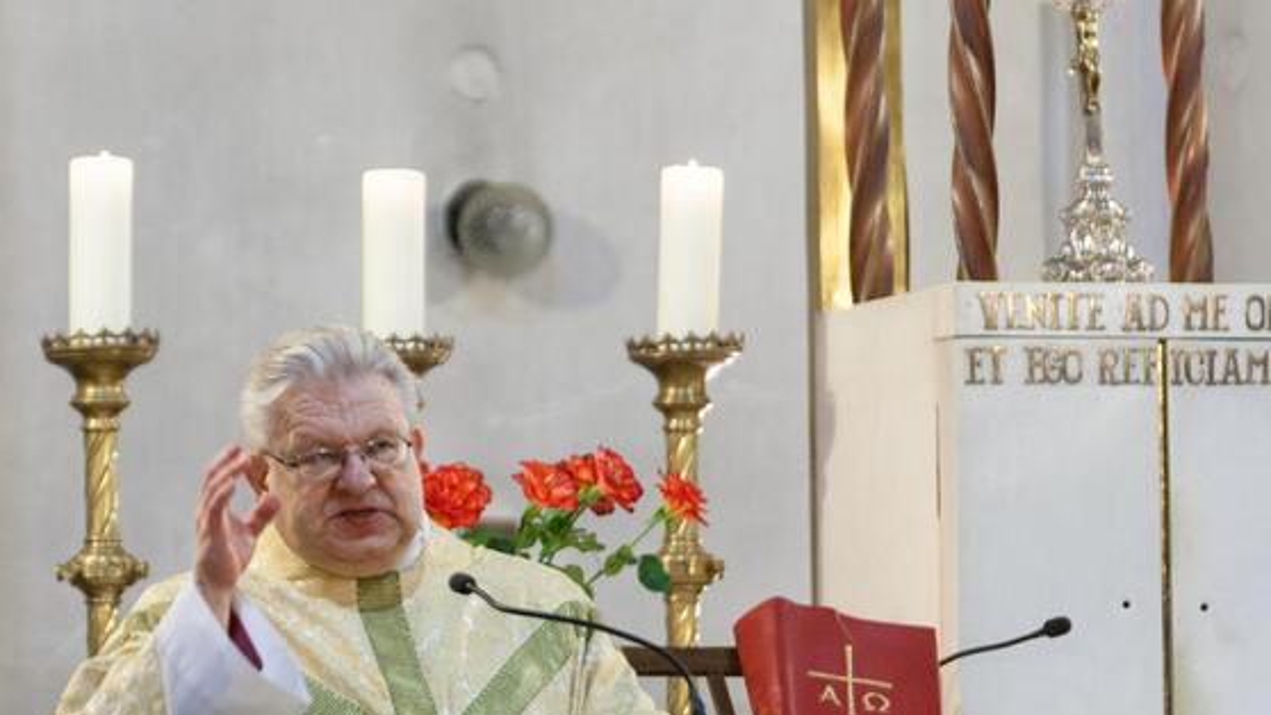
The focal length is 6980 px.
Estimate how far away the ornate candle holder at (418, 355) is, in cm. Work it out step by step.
Opposite edges: (382, 339), (454, 339)
True size across the line of sight ≈ 11.2 cm
Size in pixels = 454 - 382 = 72 px
Distance = focal length * true size / size in pixels = 6980 * 11.2 / 72 = 1085.8 cm
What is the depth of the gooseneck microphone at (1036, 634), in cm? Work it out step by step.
Opposite edges: (939, 658), (1073, 624)
True size across the line of sight ≈ 21.0 cm
Size in pixels = sqrt((1073 - 939)^2 + (658 - 624)^2) = 138 px
Distance = focal length * true size / size in pixels = 6980 * 21.0 / 138 = 1062.2 cm
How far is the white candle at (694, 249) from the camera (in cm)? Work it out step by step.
Opposite edges: (693, 161), (688, 336)
True size across the line of sight ≈ 27.7 cm
Size in pixels = sqrt((693 - 688)^2 + (336 - 161)^2) = 175 px
Distance = focal length * true size / size in pixels = 6980 * 27.7 / 175 = 1104.8 cm
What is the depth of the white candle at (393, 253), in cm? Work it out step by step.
Opposite edges: (393, 168), (393, 336)
True size across the line of sight ≈ 26.5 cm
Size in pixels = 336 - 168 = 168 px
Distance = focal length * true size / size in pixels = 6980 * 26.5 / 168 = 1101.0 cm
